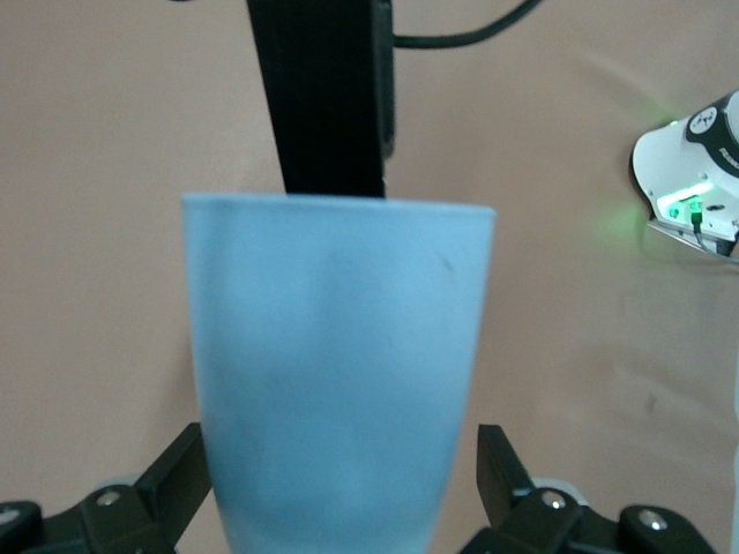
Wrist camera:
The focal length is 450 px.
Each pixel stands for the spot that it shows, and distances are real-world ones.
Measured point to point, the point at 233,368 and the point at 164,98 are 0.532 m apart.
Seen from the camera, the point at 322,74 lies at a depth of 0.139 m.
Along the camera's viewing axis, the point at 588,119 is 0.712 m out.
